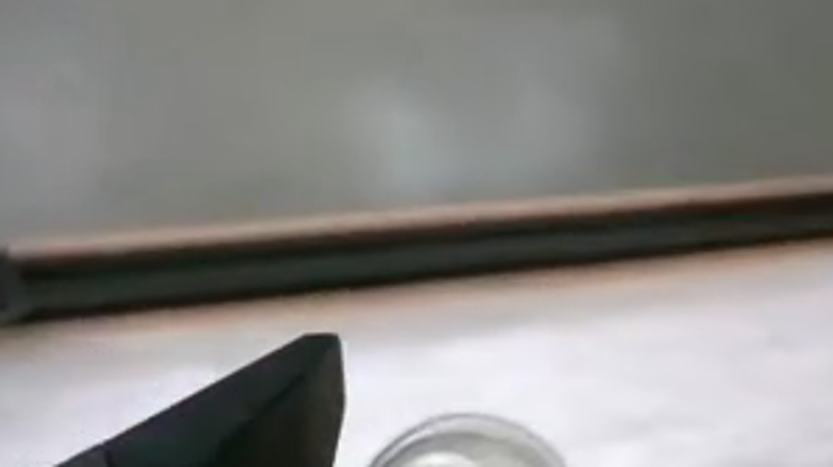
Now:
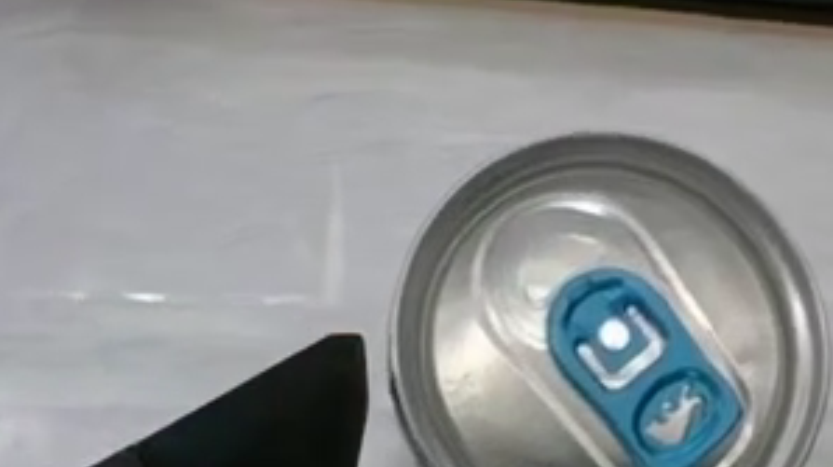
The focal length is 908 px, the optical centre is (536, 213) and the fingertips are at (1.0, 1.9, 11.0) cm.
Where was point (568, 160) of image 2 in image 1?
[428, 436]
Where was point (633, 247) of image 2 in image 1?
out of view
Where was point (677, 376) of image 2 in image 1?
out of view
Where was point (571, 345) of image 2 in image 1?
out of view
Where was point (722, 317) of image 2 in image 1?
out of view
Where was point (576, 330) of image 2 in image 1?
out of view
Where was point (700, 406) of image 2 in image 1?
out of view
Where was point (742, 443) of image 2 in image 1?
out of view
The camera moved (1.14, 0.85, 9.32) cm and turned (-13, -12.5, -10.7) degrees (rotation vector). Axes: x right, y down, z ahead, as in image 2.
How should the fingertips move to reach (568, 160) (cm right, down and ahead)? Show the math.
In image 1: (428, 436)
Lens distortion: small
With the camera's turn undone = (428, 436) rotated by (13, 12.5, 10.7) degrees = (607, 221)
Parallax in y = 221 - 160 = 61 px
Pixels from centre = 221 - 213 = 8 px
Depth = (focal length × move down - pixels from centre × move ahead) / parallax = (908 × 0.85 - 8 × 9.32) / 61 = (771.8 - 74.56) / 61 = 697.24 / 61 = 11.4 cm
Right of the camera = (x - centre x) × depth / focal length = (568 - 536) × 11.4 / 908 = 0.4 cm
Down from the camera = (y - centre y) × depth / focal length = (160 - 213) × 11.4 / 908 = -0.7 cm
From the fingertips = (right, down, depth) - fingertips = (0.4, -0.7, 11.4) - (1.0, 1.9, 11.0) = (-0.6, -2.6, 0.4) cm
Between the fingers? no
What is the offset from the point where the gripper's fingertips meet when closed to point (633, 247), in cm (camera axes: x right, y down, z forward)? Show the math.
In image 1: out of view, so can't triangulate
Depth ≈ 10.8 cm
Right of the camera = (x - centre x) × depth / focal length = (633 - 536) × 10.8 / 908 = 1.2 cm
Down from the camera = (y - centre y) × depth / focal length = (247 - 213) × 10.8 / 908 = 0.4 cm
From the fingertips = (right, down, depth) - fingertips = (1.2, 0.4, 10.8) - (1.0, 1.9, 11.0) = (0.2, -1.5, -0.2) cm
Between the fingers? maybe
